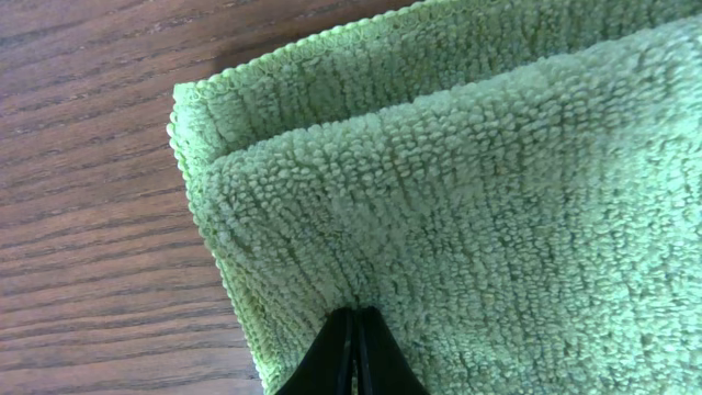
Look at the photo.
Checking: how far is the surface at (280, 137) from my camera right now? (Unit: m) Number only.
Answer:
0.078
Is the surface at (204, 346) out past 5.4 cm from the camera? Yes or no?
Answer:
yes
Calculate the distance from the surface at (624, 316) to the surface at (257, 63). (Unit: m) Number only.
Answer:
0.101
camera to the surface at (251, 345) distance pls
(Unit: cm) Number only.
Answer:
9.2
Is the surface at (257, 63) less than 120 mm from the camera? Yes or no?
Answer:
yes
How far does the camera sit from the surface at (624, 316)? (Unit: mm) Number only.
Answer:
81
